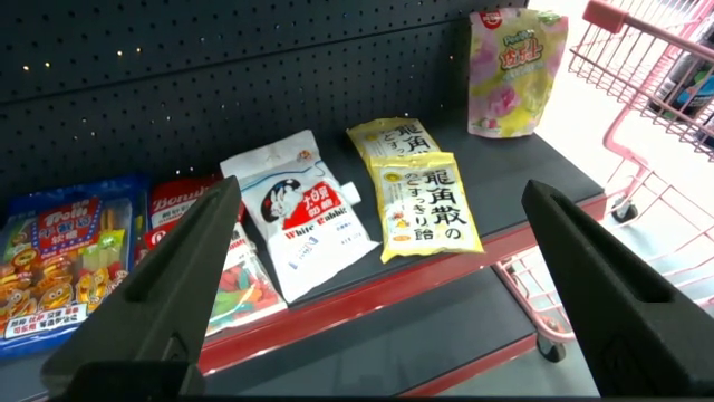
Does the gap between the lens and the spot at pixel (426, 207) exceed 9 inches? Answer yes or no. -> Yes
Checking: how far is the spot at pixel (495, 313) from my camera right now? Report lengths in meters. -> Approx. 0.849 meters
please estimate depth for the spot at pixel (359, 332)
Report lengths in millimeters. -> Approx. 817 millimeters
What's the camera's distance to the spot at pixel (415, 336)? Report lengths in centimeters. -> Approx. 81.4 centimeters
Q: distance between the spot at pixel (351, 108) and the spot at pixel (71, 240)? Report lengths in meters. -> Approx. 0.440 meters
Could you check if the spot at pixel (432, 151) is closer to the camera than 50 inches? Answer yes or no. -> Yes
